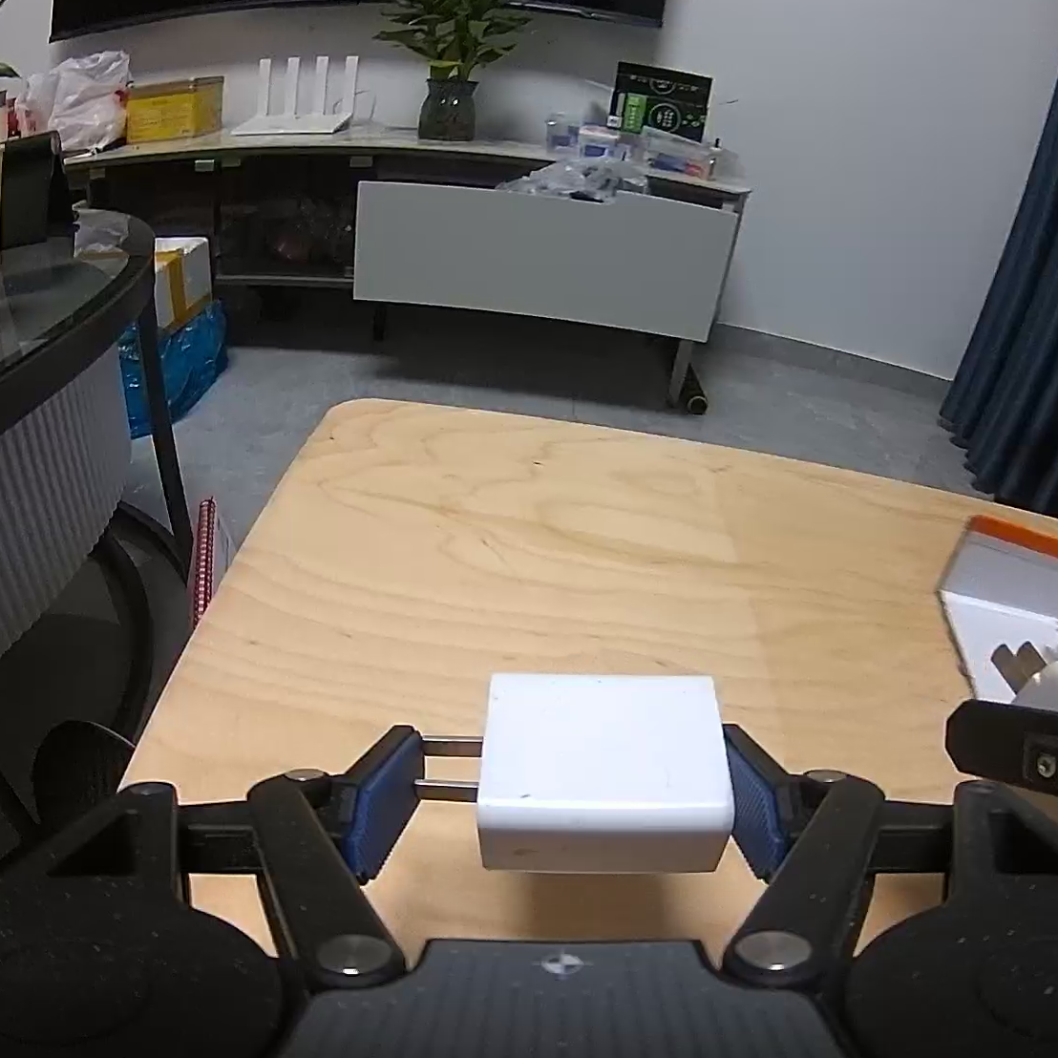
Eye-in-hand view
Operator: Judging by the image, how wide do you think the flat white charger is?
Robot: Roughly 0.048 metres.
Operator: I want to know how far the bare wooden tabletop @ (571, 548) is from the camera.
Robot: Roughly 0.339 metres.
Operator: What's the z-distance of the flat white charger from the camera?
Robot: Roughly 0.135 metres.
